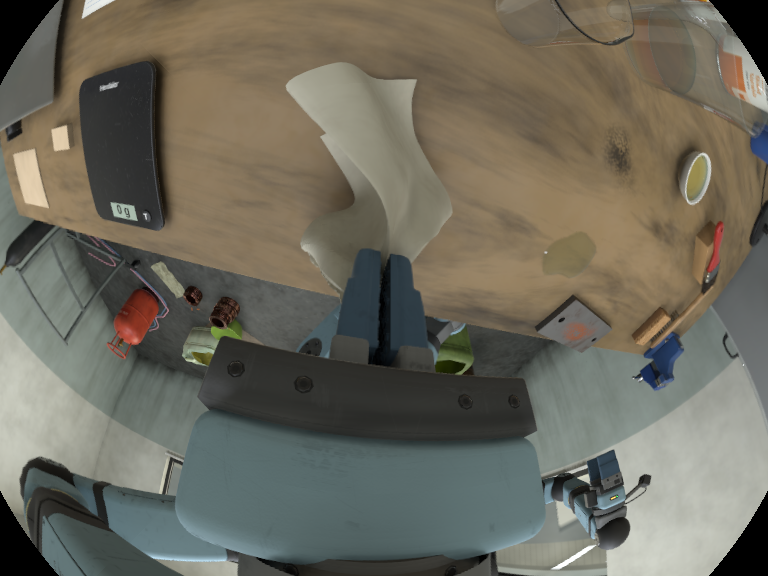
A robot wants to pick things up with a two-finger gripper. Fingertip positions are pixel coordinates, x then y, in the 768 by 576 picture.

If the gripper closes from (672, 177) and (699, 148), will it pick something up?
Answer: Yes

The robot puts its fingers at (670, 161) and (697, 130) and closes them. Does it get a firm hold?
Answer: No

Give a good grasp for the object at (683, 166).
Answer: [[672, 175], [700, 149]]

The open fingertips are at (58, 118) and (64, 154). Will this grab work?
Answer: Yes

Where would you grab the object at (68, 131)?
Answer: [[62, 118], [66, 153]]

